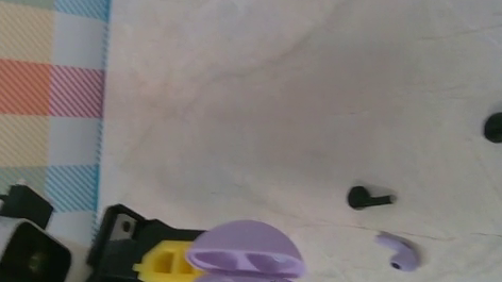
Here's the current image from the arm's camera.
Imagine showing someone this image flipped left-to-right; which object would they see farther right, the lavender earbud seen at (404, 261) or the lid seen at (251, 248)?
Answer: the lid
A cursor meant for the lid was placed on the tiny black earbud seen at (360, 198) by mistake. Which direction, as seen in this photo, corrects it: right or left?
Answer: left
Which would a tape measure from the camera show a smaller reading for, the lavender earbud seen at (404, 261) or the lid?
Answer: the lid
